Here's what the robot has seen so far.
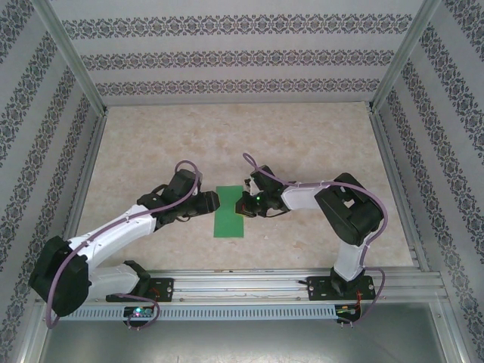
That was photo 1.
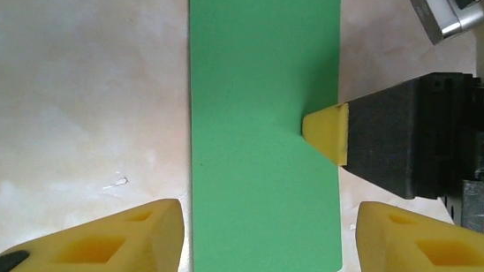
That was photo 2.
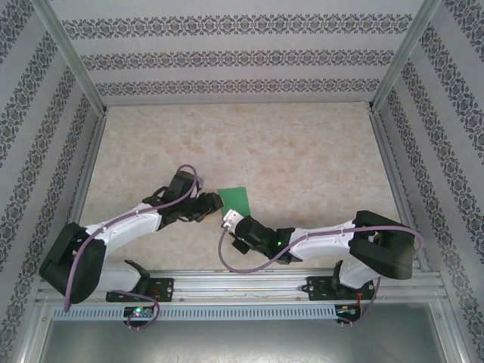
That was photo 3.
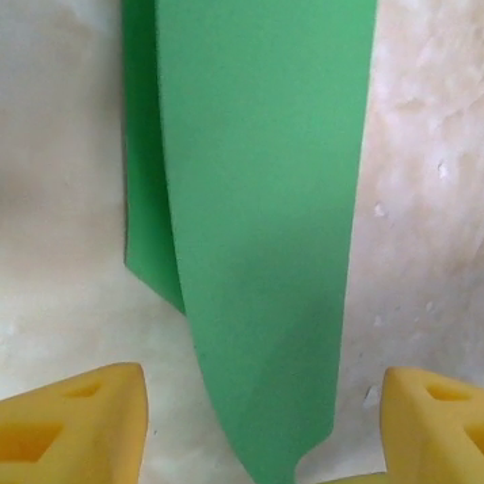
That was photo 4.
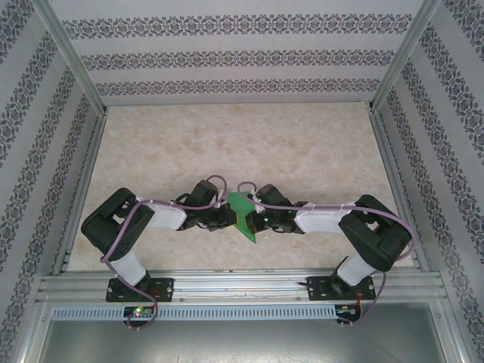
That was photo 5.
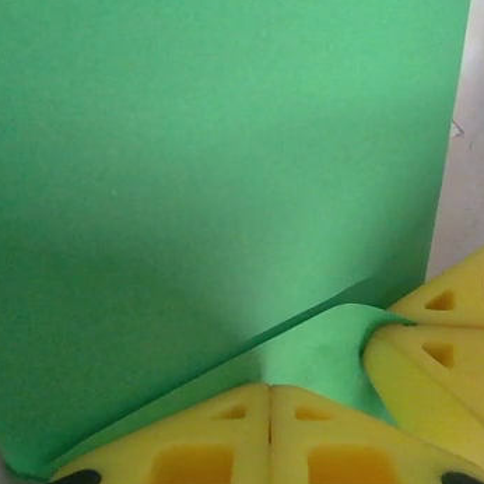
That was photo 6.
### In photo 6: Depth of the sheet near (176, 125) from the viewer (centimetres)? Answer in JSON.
{"value_cm": 6.9}

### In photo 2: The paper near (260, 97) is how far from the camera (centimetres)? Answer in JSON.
{"value_cm": 19.9}

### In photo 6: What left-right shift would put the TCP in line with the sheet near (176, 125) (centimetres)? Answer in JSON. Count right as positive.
{"right_cm": -1.2}

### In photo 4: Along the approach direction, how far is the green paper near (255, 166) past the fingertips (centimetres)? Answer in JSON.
{"value_cm": 8.6}

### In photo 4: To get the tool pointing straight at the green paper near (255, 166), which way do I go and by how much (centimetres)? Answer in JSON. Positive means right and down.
{"right_cm": -0.3, "down_cm": -0.7}

